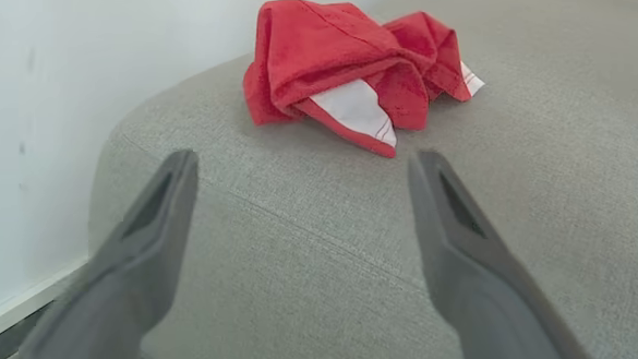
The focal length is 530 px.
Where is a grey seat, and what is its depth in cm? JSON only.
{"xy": [596, 143], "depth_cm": 44.1}
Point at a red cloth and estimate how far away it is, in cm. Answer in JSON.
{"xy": [328, 52], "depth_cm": 41.1}
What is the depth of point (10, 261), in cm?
59.8
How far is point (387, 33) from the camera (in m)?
0.441
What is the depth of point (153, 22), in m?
0.654
